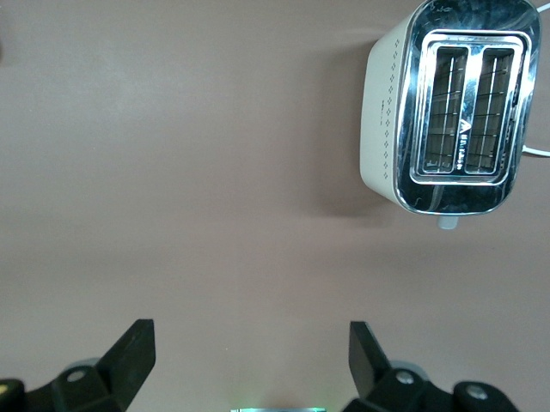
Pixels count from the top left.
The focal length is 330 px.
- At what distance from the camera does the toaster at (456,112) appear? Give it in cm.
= 38.4
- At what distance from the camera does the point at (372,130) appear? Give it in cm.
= 47.6
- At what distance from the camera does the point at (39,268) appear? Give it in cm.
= 59.0
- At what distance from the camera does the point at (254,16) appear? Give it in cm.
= 51.2
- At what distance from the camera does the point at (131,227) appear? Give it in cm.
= 58.0
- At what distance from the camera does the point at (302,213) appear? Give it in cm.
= 58.3
